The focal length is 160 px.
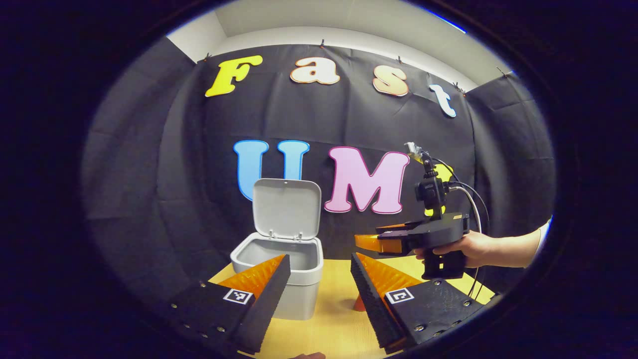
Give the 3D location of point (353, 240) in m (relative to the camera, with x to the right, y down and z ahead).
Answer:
(0.167, 0.315, 0.713)

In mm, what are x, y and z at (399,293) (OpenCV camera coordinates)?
(47, 73, 62)

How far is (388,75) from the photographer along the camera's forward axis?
0.612 metres

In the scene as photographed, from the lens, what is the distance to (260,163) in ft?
2.097

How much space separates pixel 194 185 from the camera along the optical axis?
2.076ft

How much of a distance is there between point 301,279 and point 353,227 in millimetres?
461

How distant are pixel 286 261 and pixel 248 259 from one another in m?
0.312

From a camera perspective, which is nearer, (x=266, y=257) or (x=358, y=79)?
(x=266, y=257)

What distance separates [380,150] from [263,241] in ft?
1.953

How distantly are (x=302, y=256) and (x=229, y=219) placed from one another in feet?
1.488

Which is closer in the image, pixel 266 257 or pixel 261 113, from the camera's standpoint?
pixel 266 257

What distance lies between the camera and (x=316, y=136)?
0.641 meters

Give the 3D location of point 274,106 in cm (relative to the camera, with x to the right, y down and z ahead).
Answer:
(-19.8, -38.7, 61.6)

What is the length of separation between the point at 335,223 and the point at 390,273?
0.609m

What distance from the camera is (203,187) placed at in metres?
0.649

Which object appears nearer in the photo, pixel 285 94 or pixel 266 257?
pixel 266 257

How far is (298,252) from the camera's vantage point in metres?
0.471

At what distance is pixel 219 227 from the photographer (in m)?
0.693

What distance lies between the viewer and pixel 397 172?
0.639 m

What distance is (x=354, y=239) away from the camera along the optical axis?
0.711 meters
